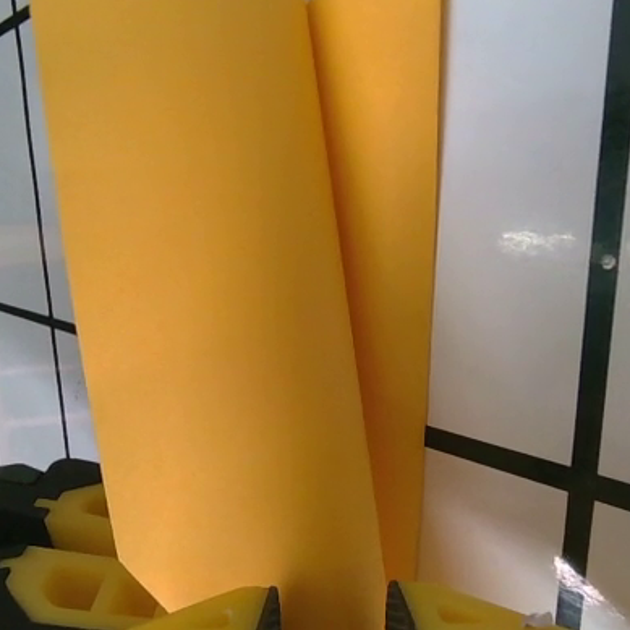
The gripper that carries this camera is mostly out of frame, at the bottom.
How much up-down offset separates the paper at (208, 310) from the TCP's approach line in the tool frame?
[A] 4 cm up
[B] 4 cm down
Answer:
[A] 4 cm up
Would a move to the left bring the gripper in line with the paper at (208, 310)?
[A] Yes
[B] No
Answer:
[A] Yes
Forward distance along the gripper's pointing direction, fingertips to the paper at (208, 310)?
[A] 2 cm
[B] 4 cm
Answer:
[A] 2 cm
